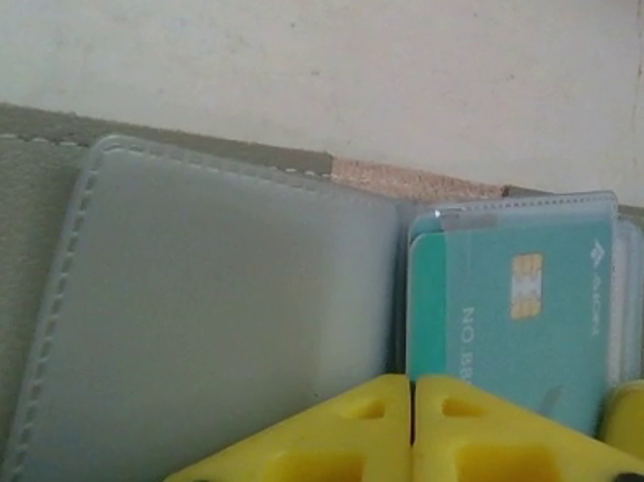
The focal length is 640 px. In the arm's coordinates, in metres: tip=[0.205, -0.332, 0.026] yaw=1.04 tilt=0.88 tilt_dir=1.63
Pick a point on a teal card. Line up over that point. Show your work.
Teal card: pixel (525, 319)
Where the gripper would land: (356, 389)
Error right in the image: about 0.027 m
Error up in the image: about 0.009 m
Image right, in the arm's axes = (cos(yaw), sin(yaw)) = (cos(1.04), sin(1.04)) = (0.506, 0.862)
Image up, in the arm's axes = (-sin(yaw), cos(yaw)) = (-0.862, 0.506)
Move = error right * image right + error up * image up = 0.027 * (0.506, 0.862) + 0.009 * (-0.862, 0.506) = (0.006, 0.028) m
Target = tip + move = (0.205, -0.332) + (0.006, 0.028) = (0.211, -0.304) m
Length of the move = sqrt(0.006^2 + 0.028^2) = 0.029 m
Lined up to begin with (within 0.02 m)? 0.029 >= 0.02, so no
